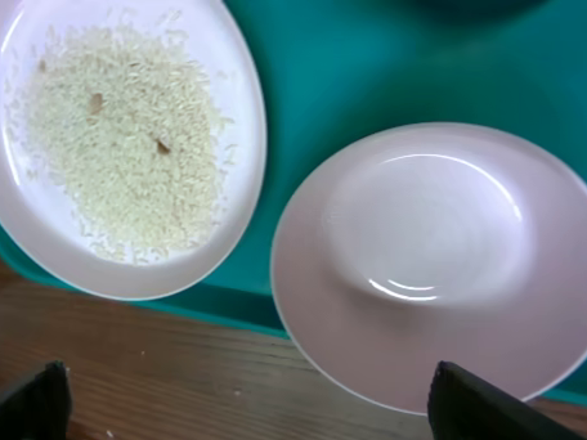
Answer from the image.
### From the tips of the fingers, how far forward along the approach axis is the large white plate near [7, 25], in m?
Estimated 0.173m.

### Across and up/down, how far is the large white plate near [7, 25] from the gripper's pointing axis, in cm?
It's 12.9cm left and 7.9cm up.

